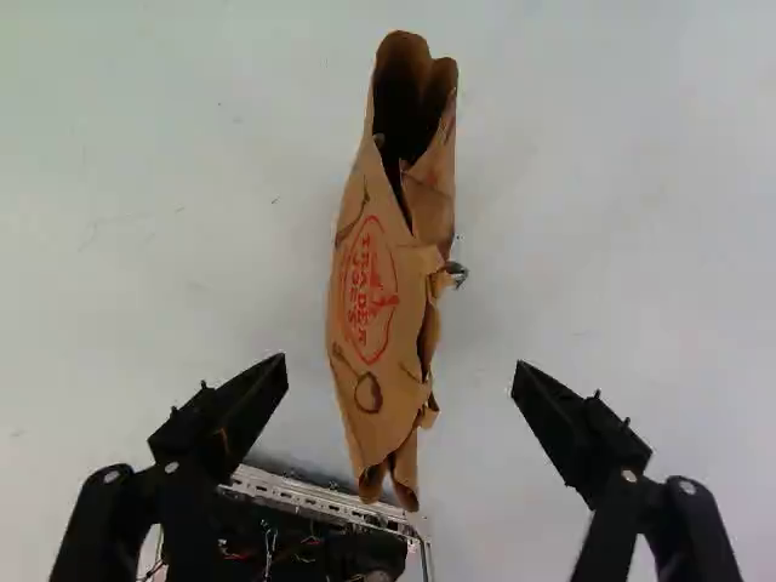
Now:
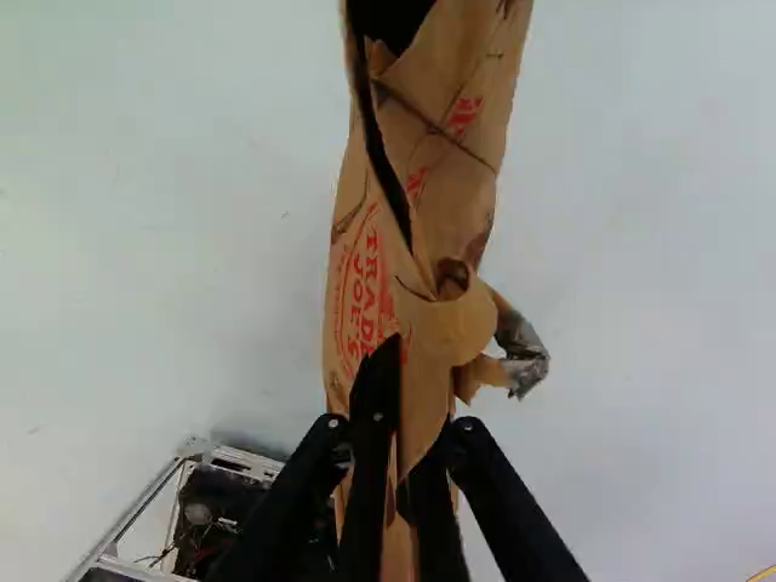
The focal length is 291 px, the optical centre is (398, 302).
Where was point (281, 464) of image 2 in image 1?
[276, 477]
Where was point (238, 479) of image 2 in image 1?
[224, 493]
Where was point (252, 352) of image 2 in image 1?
[242, 355]
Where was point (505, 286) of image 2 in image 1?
[525, 284]
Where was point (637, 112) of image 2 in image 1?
[685, 80]
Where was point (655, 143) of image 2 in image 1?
[704, 118]
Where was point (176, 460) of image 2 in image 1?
hidden
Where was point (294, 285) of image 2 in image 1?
[286, 282]
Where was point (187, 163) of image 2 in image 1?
[161, 141]
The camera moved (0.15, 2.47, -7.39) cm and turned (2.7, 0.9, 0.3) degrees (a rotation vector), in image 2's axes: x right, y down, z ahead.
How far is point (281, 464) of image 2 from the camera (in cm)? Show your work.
In image 1: (276, 477)
Lens distortion: small
With the camera's turn undone = (276, 477) rotated by (-2.7, -0.9, -0.3) degrees = (268, 498)
Disparity in y = 498 - 464 = 34 px
Pixels from centre = 498 - 302 = 196 px
Depth = (focal length * move down - pixels from centre * move ahead) / disparity = (291 * 2.47 - 196 * (-7.39)) / 34 = (718.77 - (-1448.44)) / 34 = 2167.21 / 34 = 63.7 cm
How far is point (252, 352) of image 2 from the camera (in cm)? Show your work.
In image 1: (242, 355)
Lens distortion: small
With the camera's turn undone = (242, 355) rotated by (-2.7, -0.9, -0.3) degrees = (235, 371)
Disparity in y = 371 - 352 = 19 px
Pixels from centre = 371 - 302 = 69 px
Depth = (focal length * move down - pixels from centre * move ahead) / disparity = (291 * 2.47 - 69 * (-7.39)) / 19 = (718.77 - (-509.91)) / 19 = 1228.68 / 19 = 64.7 cm
